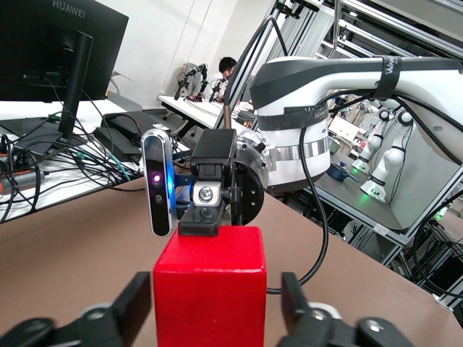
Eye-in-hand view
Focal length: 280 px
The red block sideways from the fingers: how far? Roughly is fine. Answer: My estimate is 1mm to the left.
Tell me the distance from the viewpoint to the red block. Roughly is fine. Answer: I'd say 136mm.
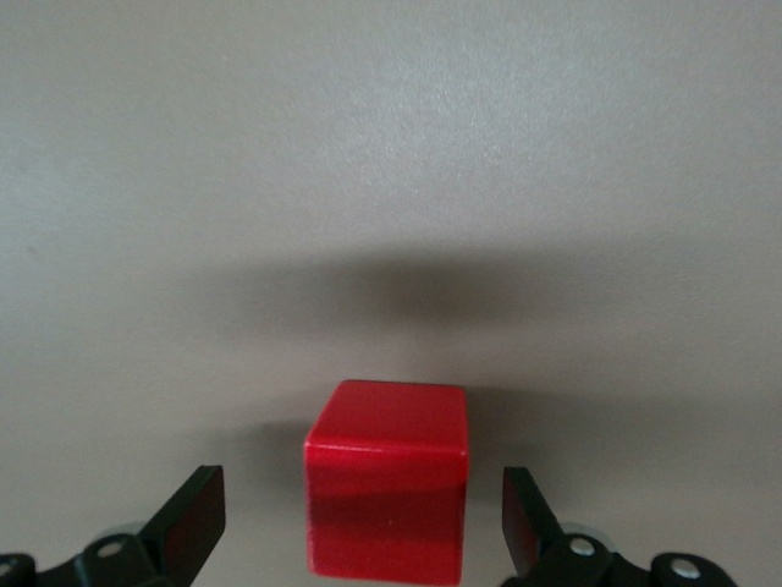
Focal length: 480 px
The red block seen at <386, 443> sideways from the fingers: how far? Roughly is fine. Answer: My estimate is 8mm to the right.
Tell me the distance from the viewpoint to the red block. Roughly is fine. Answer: I'd say 140mm.
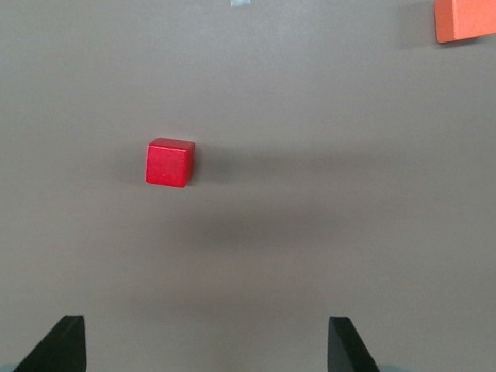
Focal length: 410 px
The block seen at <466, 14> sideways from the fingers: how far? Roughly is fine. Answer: My estimate is 261mm to the right.
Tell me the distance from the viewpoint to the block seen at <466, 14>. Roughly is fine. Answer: I'd say 442mm.
